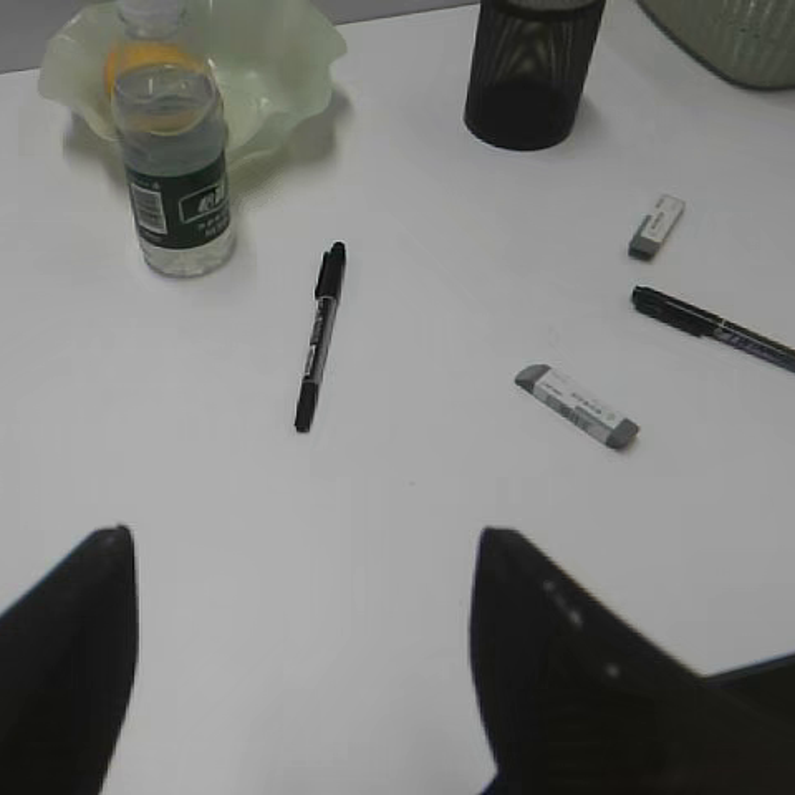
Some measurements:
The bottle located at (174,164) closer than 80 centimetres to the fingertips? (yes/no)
yes
